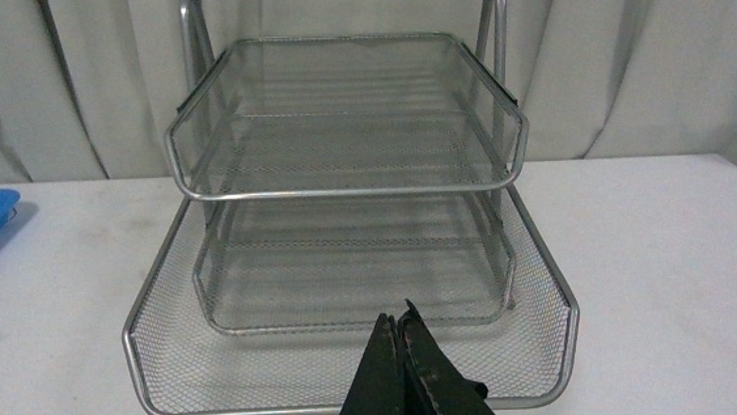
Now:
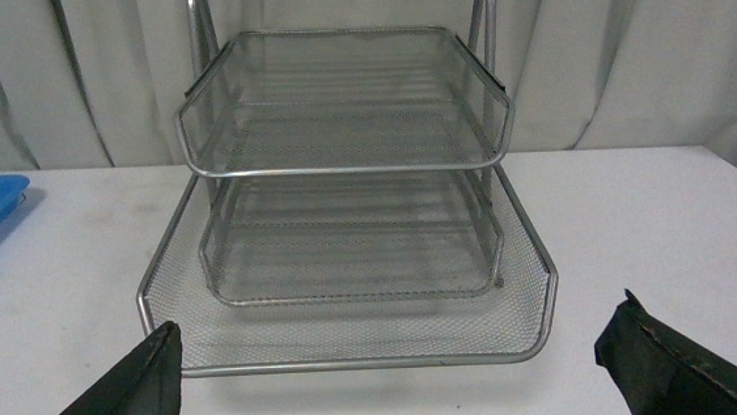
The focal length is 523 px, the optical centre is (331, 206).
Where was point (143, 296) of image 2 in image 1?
[129, 334]
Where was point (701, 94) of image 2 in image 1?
[717, 102]
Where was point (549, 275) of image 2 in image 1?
[569, 310]
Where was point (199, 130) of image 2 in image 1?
[193, 147]
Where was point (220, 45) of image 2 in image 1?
[216, 54]
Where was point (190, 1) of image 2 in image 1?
[183, 10]
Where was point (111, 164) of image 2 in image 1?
[106, 176]
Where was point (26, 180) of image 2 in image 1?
[17, 194]
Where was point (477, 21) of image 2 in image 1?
[485, 28]
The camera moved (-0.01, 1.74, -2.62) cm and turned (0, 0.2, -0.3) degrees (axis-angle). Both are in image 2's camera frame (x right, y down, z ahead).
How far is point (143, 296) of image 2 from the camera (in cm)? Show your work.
Match in image 1: (129, 334)
Lens distortion: small
With the camera's turn undone = (129, 334) rotated by (0, -0.2, 0.3) degrees = (126, 333)
Parallax in y = 333 - 296 = 37 px
Pixels from centre = 333 - 206 = 127 px
Depth = (focal length * move down - pixels from centre * move ahead) / parallax = (523 * 1.74 - 127 * (-2.62)) / 37 = (910.02 - (-332.74)) / 37 = 1242.76 / 37 = 33.6 cm
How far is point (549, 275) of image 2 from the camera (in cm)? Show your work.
Match in image 1: (569, 310)
Lens distortion: small
With the camera's turn undone = (569, 310) rotated by (0, -0.2, 0.3) degrees = (566, 311)
Parallax in y = 311 - 275 = 36 px
Pixels from centre = 311 - 206 = 105 px
Depth = (focal length * move down - pixels from centre * move ahead) / parallax = (523 * 1.74 - 105 * (-2.62)) / 36 = (910.02 - (-275.1)) / 36 = 1185.12 / 36 = 32.9 cm
